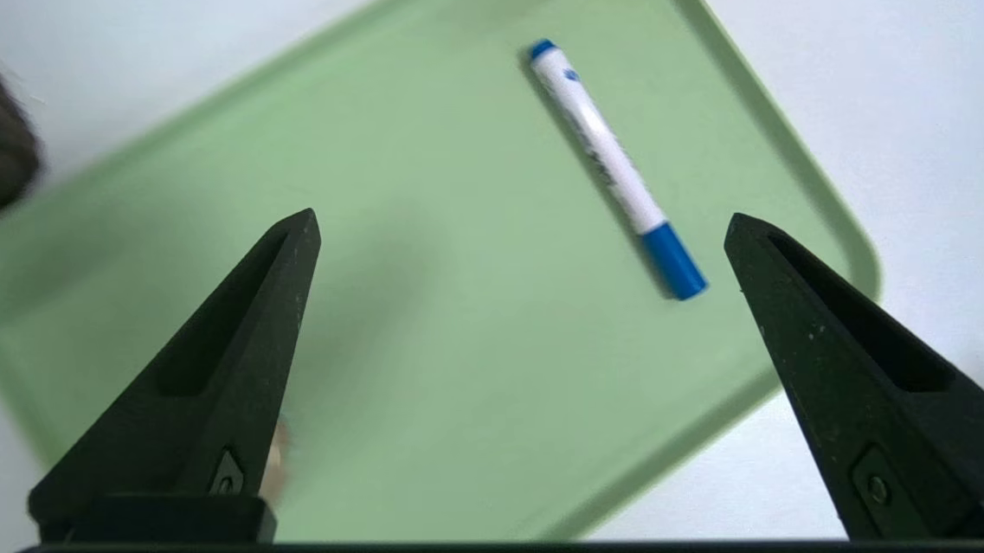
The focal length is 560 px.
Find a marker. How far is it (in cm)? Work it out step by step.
Pixel: (552, 67)
Edges: (537, 42), (693, 294)
Apparent span = √((693 − 537)² + (294 − 42)²) = 296 px
Actual span ≈ 14.5 cm
Distance = focal length × actual span / apparent span = 560 × 14.5 / 296 = 27.4 cm
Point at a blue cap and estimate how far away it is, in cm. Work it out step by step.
Pixel: (679, 273)
Edges: (653, 230), (694, 295)
Apparent span = √((694 − 653)² + (295 − 230)²) = 77 px
Actual span ≈ 3.7 cm
Distance = focal length × actual span / apparent span = 560 × 3.7 / 77 = 26.9 cm
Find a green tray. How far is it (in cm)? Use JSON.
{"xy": [510, 382], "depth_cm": 27.2}
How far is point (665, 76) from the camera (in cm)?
29.3
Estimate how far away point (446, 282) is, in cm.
27.5
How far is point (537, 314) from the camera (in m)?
0.276
